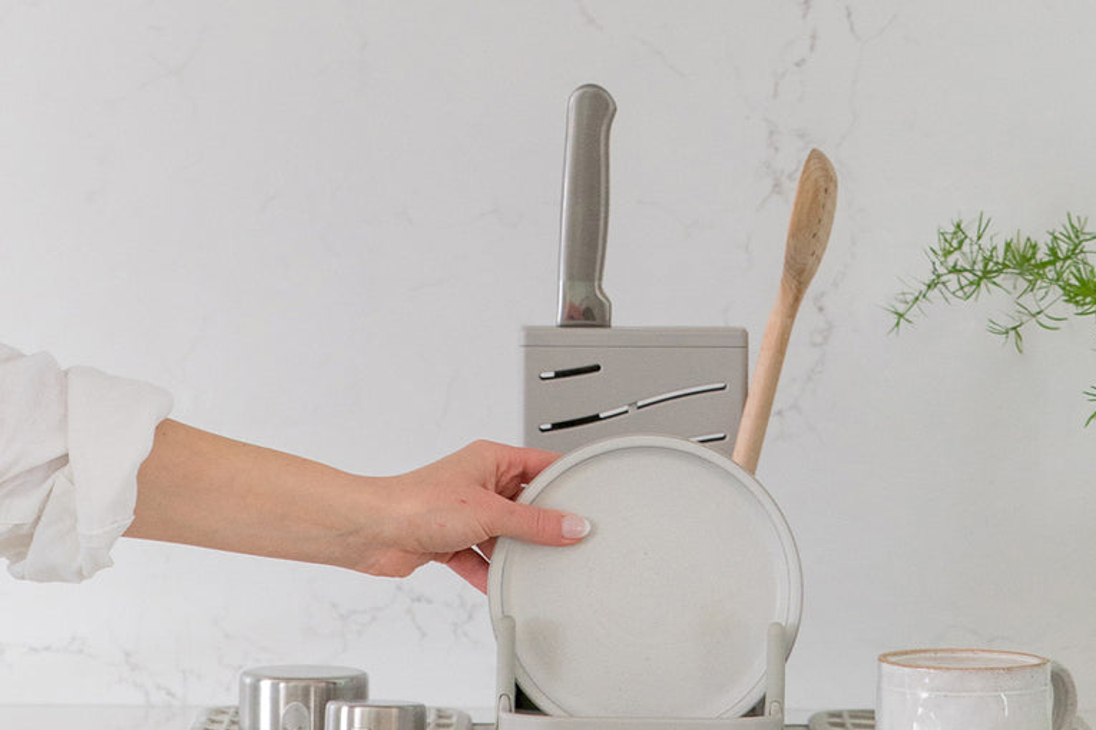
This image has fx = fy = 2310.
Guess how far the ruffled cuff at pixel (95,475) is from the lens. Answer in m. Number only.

1.17

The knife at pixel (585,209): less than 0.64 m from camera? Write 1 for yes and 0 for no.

0

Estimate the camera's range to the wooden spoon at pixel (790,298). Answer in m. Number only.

1.37

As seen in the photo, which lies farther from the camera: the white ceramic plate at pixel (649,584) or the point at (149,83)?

point at (149,83)

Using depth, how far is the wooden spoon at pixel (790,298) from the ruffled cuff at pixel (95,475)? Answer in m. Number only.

0.42

